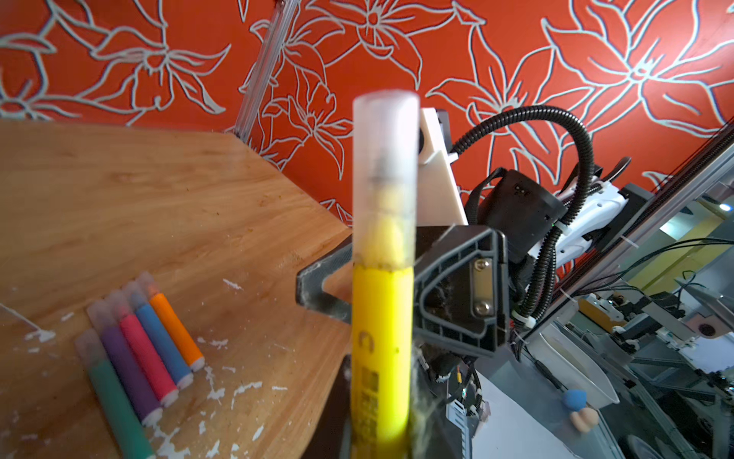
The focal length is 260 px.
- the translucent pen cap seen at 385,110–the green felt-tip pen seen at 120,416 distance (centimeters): 32.1
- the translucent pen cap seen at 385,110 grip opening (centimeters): 1.4
